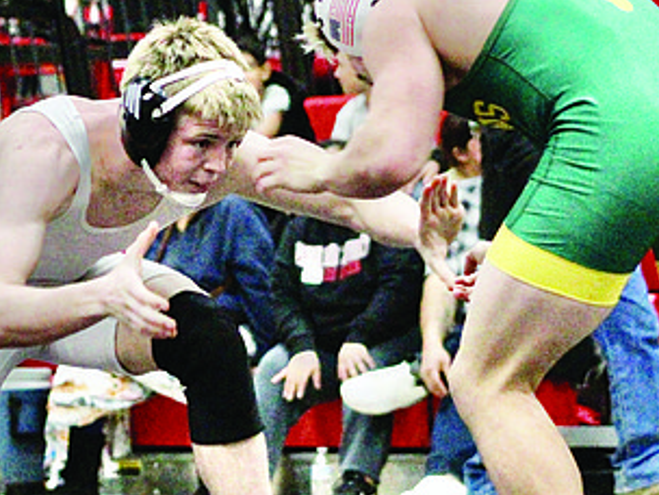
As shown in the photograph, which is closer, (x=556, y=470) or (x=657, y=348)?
(x=556, y=470)

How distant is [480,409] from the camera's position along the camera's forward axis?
20.0ft

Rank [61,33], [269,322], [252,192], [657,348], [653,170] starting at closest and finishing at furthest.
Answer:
[653,170] < [252,192] < [657,348] < [269,322] < [61,33]

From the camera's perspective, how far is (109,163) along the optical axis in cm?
687

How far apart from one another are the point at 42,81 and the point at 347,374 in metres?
10.2

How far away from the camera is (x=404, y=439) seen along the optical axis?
49.4ft

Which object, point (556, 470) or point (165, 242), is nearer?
point (556, 470)

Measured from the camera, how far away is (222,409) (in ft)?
22.9

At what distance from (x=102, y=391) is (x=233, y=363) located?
863 centimetres

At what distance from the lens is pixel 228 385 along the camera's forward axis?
22.8 feet

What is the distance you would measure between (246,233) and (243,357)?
8190mm

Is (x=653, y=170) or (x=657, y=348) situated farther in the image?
(x=657, y=348)

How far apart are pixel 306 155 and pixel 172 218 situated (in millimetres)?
545

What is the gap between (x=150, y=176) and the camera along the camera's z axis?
6.80 meters

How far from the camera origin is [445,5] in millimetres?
6163

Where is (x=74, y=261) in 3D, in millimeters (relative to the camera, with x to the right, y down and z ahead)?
(-429, 24, 7128)

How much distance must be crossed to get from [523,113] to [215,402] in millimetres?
986

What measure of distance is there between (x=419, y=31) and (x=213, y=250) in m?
9.01

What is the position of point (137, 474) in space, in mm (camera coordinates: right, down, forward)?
(-727, 859, 16047)

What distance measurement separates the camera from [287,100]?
17.2 metres

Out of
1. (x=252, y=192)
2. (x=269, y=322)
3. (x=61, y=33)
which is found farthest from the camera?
(x=61, y=33)

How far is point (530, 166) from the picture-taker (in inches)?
481

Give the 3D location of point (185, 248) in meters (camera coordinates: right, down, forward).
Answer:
(-0.52, 0.00, 15.19)
